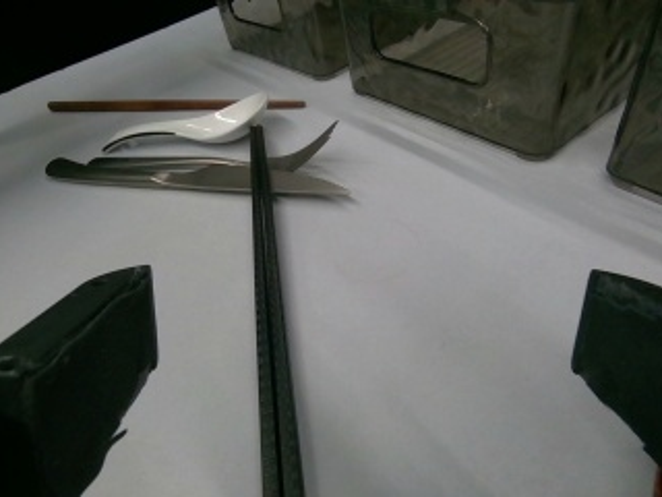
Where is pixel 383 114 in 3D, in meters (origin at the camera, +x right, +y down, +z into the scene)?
(0.033, -0.084, 0.286)

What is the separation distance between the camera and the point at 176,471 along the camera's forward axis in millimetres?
149

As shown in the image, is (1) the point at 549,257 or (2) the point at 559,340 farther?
(1) the point at 549,257

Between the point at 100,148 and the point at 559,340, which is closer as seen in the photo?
the point at 559,340

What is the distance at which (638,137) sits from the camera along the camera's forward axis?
0.18 metres

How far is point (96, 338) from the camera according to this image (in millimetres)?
67

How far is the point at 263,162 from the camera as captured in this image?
259 millimetres

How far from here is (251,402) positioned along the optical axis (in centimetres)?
16.2

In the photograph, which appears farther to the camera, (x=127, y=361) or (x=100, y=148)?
(x=100, y=148)

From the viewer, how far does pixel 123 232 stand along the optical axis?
251mm

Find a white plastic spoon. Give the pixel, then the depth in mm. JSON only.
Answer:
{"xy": [201, 125], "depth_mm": 299}

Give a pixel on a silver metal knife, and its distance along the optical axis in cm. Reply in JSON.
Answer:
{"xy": [191, 179], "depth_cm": 26.7}

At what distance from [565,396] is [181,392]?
0.442 feet

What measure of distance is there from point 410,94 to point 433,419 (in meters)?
0.19

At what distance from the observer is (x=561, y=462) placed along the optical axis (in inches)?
5.13

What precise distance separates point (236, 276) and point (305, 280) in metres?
0.03

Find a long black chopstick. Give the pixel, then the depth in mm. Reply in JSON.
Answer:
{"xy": [267, 311], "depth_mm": 186}

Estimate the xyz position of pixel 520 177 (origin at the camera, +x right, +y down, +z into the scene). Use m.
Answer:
(0.092, -0.035, 0.220)

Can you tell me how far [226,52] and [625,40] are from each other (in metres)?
0.33

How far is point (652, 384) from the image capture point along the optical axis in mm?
71

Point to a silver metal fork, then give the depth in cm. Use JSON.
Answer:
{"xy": [294, 158], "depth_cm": 25.8}
